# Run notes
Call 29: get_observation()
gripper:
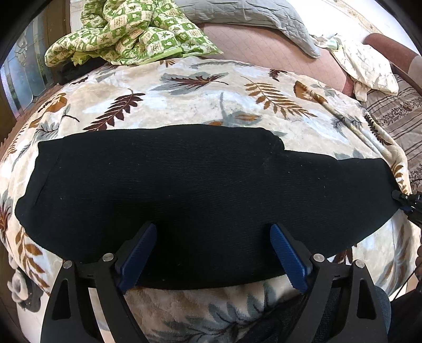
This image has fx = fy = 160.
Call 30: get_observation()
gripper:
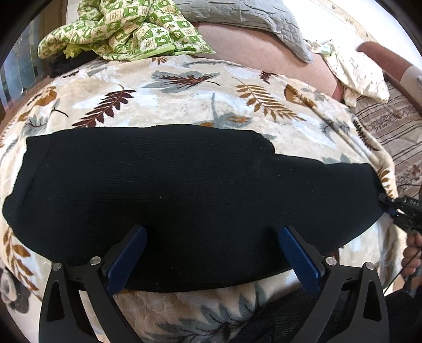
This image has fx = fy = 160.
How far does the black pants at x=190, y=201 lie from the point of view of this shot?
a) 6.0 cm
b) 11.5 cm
b) 11.5 cm
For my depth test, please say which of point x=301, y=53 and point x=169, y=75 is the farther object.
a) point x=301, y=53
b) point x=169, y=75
a) point x=301, y=53
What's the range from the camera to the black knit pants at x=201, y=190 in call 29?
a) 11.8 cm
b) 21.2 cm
a) 11.8 cm
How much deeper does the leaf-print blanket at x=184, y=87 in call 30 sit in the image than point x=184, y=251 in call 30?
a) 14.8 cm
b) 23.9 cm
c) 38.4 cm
a) 14.8 cm
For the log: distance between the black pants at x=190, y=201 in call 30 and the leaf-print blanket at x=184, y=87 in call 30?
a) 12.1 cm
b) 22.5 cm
b) 22.5 cm
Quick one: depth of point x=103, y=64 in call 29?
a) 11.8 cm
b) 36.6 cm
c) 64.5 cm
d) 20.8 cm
b) 36.6 cm
